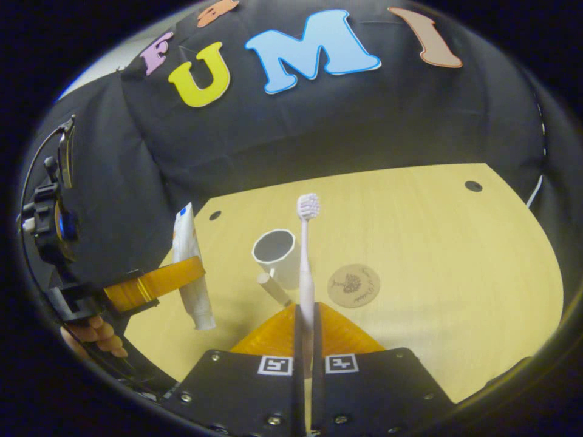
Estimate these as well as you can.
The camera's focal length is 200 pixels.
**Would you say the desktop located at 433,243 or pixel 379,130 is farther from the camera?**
pixel 379,130

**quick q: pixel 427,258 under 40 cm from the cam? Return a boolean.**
true

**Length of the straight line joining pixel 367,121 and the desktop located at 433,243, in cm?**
41.2 cm

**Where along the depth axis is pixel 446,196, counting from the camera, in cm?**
37.3 cm

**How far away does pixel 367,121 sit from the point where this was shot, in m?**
0.464 m

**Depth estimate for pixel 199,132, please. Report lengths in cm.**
66.8 cm

